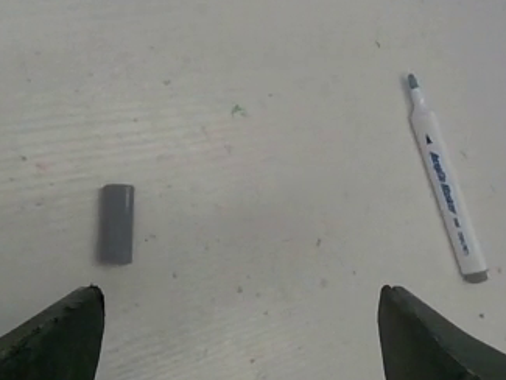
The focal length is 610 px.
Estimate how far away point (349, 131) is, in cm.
28.9
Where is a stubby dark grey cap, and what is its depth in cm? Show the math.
Position in the image: (117, 195)
Edges: (115, 264), (117, 184)
Apparent size = √((117 − 115)² + (264 − 184)²) = 80 px
Real size ≈ 3.0 cm
Depth = focal length × real size / apparent size = 610 × 3.0 / 80 = 22.9 cm
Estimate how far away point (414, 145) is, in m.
0.307
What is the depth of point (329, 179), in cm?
28.2
